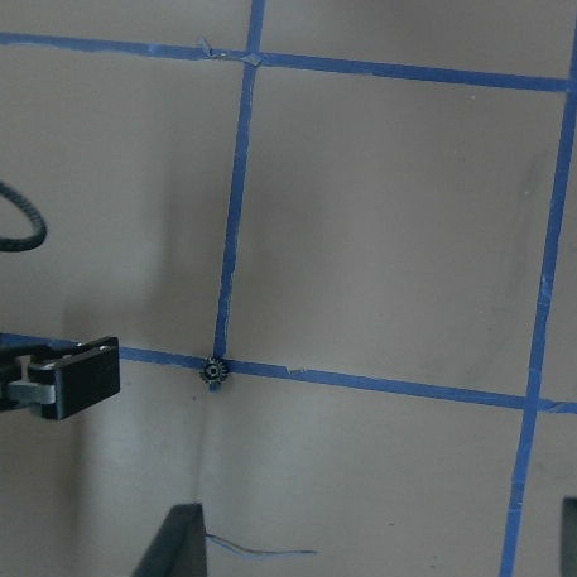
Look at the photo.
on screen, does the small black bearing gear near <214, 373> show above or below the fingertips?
above

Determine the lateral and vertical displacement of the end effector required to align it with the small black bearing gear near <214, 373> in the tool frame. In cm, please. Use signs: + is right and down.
[-10.9, 3.0]

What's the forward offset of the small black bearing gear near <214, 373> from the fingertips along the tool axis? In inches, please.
11.8

